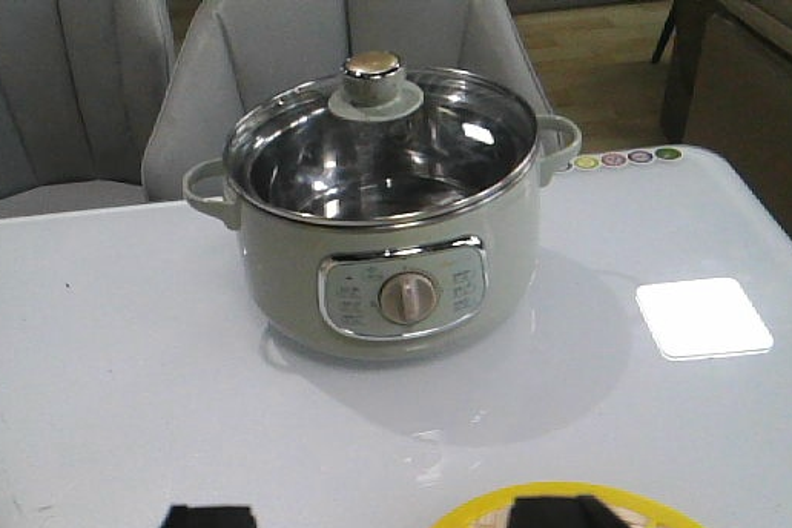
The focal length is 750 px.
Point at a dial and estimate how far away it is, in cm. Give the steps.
Location: (409, 295)
Opposite edges: (379, 298), (438, 298)
Apparent span = 438 - 379 = 59 px
Physical span ≈ 4.1 cm
Depth = focal length × physical span / apparent span = 750 × 4.1 / 59 = 52.1 cm
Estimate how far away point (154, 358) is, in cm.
63.0
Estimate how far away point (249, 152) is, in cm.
57.7
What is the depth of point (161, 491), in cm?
52.5
